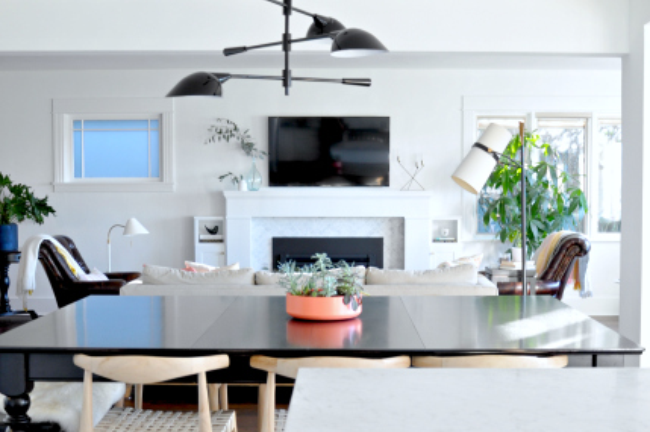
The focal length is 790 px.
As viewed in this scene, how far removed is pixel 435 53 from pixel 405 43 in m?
0.23

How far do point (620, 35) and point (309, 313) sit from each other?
349 centimetres

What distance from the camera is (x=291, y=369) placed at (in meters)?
2.28

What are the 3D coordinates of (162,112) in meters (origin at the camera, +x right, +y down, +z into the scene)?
(-1.63, -1.03, 7.96)

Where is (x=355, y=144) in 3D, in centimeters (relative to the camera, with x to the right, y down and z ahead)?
(31, -71, 798)

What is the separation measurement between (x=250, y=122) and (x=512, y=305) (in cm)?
505

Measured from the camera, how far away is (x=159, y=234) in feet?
26.3

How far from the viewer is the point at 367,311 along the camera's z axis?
10.4ft

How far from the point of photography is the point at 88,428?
242 centimetres

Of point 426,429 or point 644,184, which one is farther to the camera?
point 644,184

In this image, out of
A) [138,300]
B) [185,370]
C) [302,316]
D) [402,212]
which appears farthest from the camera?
[402,212]

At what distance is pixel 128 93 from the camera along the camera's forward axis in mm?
7953

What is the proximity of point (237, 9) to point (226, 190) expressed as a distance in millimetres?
2915

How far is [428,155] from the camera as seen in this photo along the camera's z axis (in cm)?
806

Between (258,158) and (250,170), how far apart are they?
5.7 inches

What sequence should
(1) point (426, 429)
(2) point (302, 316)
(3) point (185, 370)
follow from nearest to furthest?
(1) point (426, 429), (3) point (185, 370), (2) point (302, 316)

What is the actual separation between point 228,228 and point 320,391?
648 cm

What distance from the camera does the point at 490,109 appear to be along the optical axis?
316 inches

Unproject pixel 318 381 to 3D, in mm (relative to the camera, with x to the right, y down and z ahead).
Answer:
(-11, 311, 1470)

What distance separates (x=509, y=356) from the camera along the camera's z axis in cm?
223

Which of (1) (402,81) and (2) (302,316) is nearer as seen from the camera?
(2) (302,316)

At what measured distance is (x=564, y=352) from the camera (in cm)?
239

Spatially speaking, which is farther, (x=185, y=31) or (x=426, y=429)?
(x=185, y=31)
